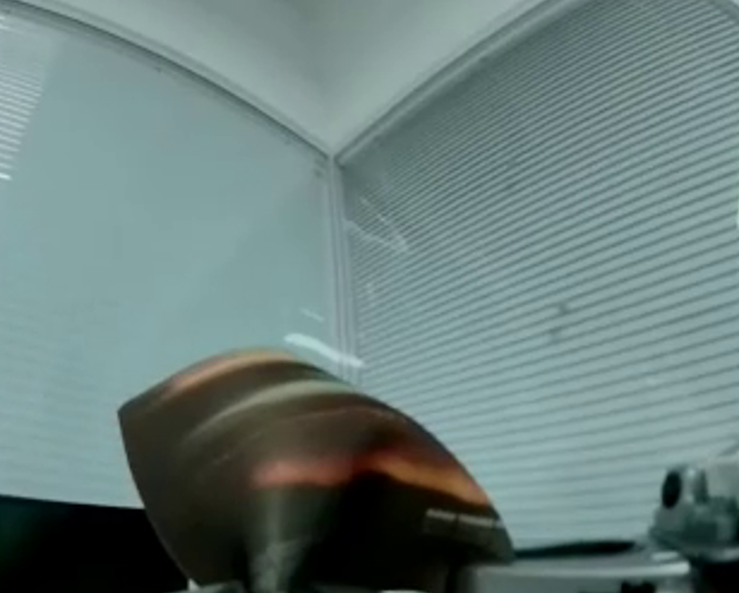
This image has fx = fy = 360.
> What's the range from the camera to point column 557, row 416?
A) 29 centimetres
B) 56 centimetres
B
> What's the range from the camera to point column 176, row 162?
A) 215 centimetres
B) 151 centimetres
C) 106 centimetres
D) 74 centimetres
D
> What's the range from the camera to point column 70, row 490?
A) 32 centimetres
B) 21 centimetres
A
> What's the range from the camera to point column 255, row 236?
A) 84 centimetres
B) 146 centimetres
A
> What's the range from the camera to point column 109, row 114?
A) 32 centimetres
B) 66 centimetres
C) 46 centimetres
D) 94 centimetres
B
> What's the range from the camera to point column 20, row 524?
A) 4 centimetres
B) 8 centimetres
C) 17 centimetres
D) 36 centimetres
C
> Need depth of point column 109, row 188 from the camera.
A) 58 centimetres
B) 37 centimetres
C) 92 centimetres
A
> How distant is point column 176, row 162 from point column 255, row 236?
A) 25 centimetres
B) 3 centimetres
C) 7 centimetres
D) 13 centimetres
A
